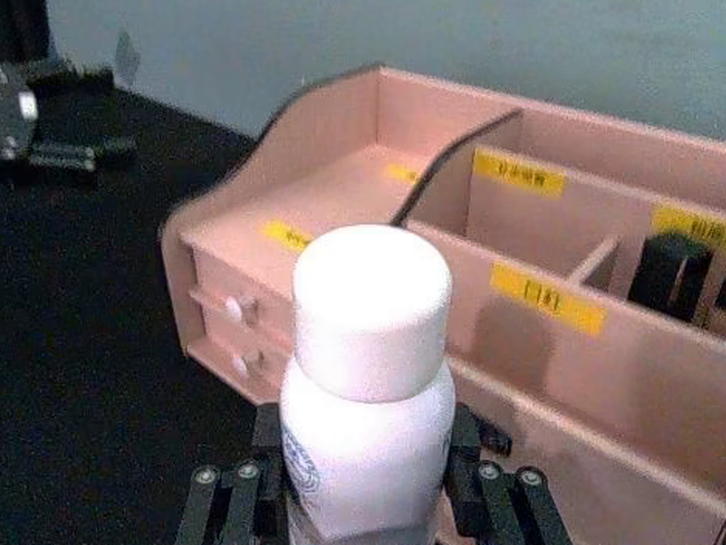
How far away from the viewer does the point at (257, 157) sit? Close to 35.3 centimeters.
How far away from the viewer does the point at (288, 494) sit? Close to 15.1 centimeters.
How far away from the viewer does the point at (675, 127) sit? Close to 38.4 centimeters.
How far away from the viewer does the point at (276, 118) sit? Close to 35.5 centimeters.
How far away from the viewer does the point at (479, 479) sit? Close to 14.2 centimeters.
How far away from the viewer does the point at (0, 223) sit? Close to 50.8 centimeters.
